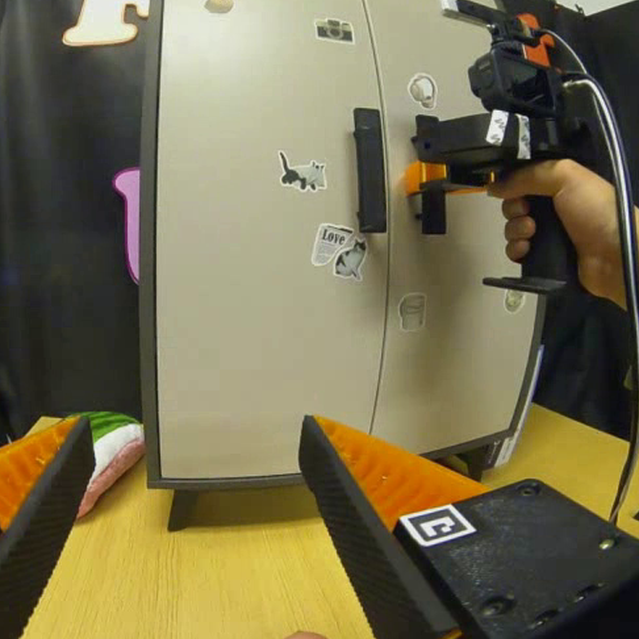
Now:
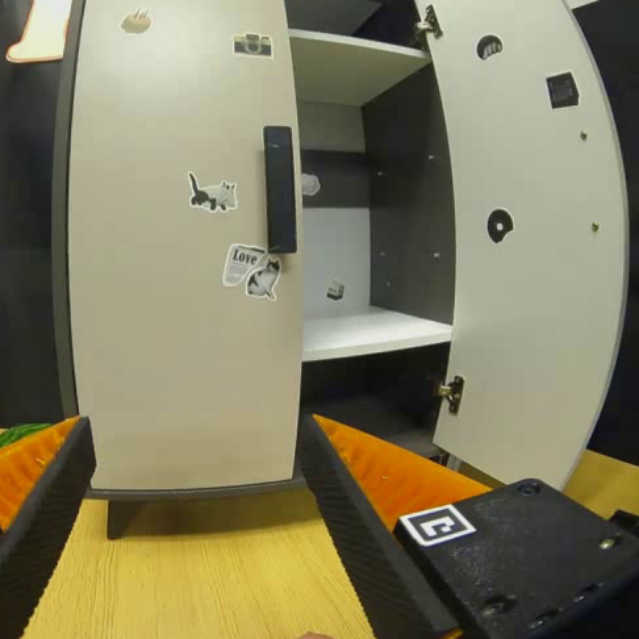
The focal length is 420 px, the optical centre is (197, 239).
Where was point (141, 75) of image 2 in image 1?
[226, 55]
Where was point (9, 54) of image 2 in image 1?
[65, 38]
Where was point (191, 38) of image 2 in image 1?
[274, 21]
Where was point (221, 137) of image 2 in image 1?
[309, 118]
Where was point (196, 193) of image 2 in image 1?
[287, 172]
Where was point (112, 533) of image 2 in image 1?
[173, 524]
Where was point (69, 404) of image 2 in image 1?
[148, 387]
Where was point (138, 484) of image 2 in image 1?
[210, 472]
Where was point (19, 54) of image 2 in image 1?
[75, 38]
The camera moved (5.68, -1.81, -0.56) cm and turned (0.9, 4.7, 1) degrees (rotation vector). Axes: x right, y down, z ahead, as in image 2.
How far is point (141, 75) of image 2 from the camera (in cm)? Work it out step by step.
Match in image 1: (226, 55)
Lens distortion: too large to triangulate
Estimated depth ~ 42.6 cm
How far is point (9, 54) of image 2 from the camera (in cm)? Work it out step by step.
Match in image 1: (65, 38)
Lens distortion: too large to triangulate
Estimated depth ~ 83.1 cm
